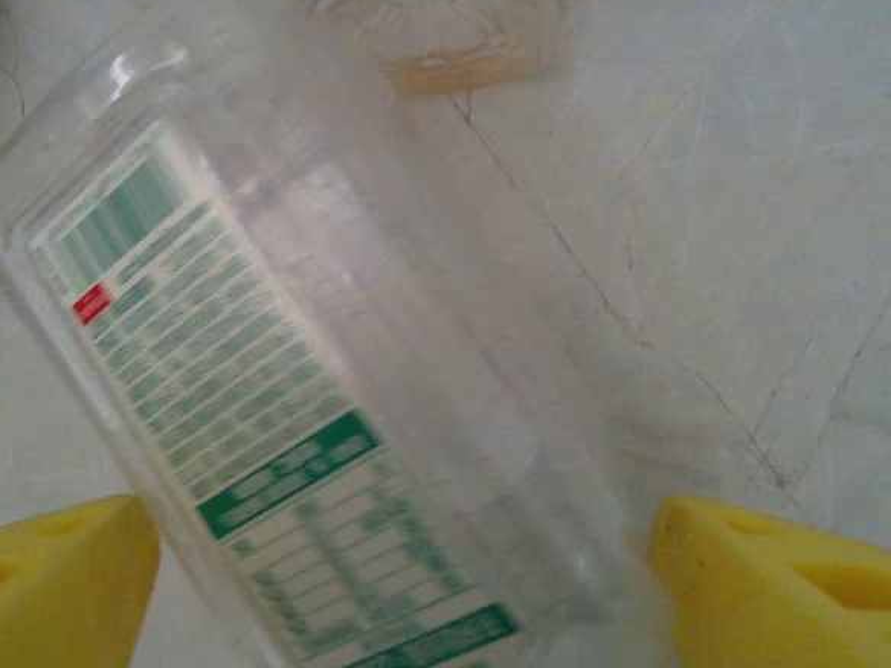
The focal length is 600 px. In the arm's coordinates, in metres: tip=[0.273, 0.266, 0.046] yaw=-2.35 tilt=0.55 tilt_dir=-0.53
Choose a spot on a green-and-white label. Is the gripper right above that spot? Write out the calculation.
Green-and-white label: at (298, 395)
Going straight down, the gripper lands at: (405, 530)
Error right in the image ≈ -0.008 m
Error up in the image ≈ 0.023 m
Image right, in the arm's axes = (cos(yaw), sin(yaw)) = (cos(-2.35), sin(-2.35)) = (-0.703, -0.711)
Image up, in the arm's axes = (-sin(yaw), cos(yaw)) = (0.711, -0.703)
Move = error right * image right + error up * image up = -0.008 * (-0.703, -0.711) + 0.023 * (0.711, -0.703) = (0.022, -0.010) m
Target = tip + move = (0.273, 0.266) + (0.022, -0.010) = (0.295, 0.256) m
Distance to move = sqrt(0.022^2 + (-0.010)^2) = 0.024 m
Lined up (within 0.02 m)? 0.024 >= 0.02, so no
